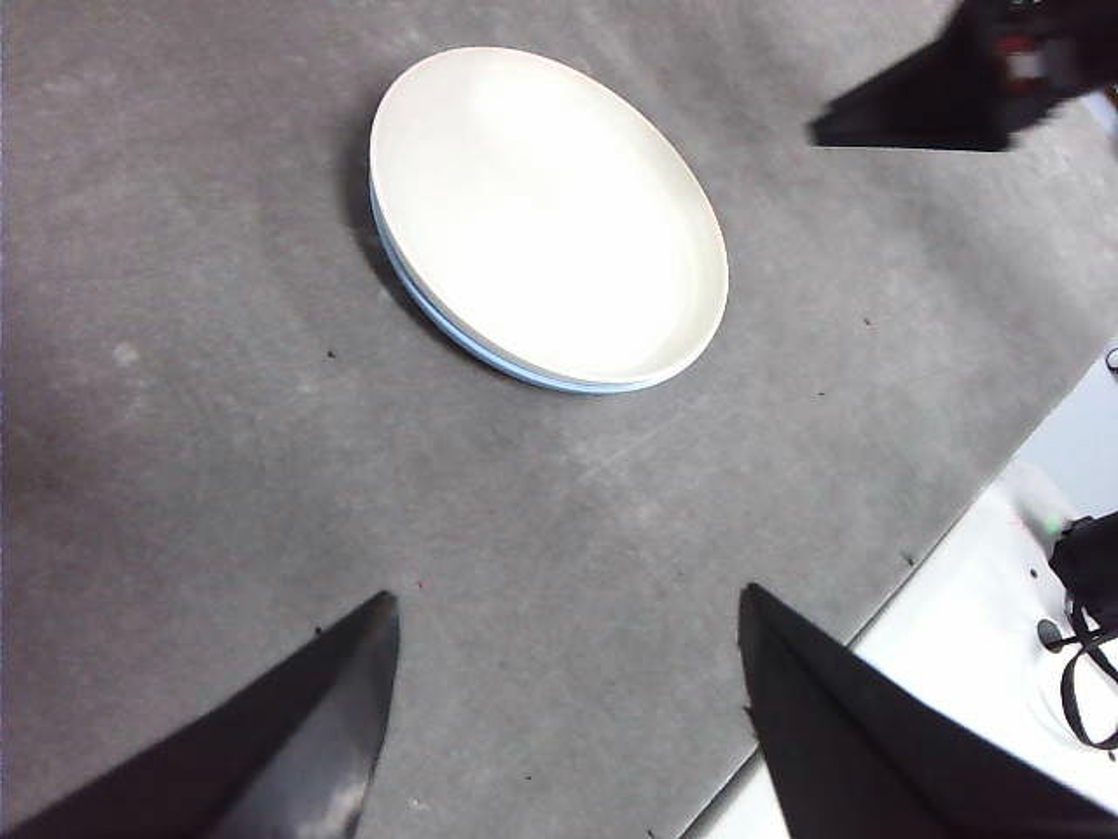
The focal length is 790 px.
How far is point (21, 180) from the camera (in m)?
0.331
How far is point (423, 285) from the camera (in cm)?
37.1
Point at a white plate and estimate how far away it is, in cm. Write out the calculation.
Location: (545, 217)
Edge pixels: (381, 104), (712, 335)
Span in the image = sqrt((712 - 381)^2 + (335 - 104)^2) = 404 px
Physical span ≈ 21.0 cm
Distance from the camera = focal length * physical span / span in the image = 790 * 21.0 / 404 = 41.1 cm
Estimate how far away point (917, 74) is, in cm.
33.5
